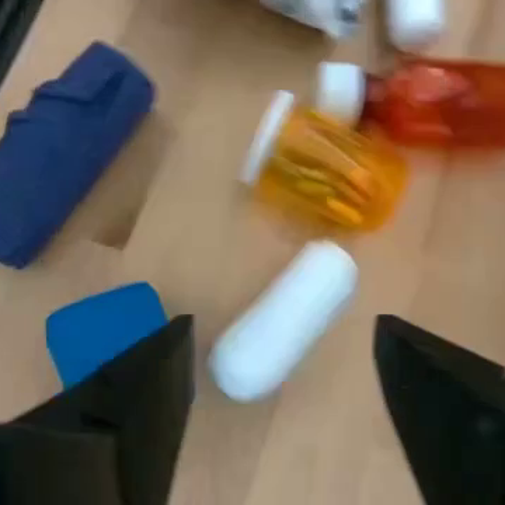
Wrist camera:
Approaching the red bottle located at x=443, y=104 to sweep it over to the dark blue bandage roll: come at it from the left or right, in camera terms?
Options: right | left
right
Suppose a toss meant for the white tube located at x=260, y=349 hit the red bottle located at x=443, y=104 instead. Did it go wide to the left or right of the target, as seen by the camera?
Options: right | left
right
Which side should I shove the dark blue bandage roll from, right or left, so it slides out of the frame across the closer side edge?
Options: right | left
right
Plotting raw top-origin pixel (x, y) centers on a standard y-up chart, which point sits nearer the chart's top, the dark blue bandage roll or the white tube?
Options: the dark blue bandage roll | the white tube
the white tube
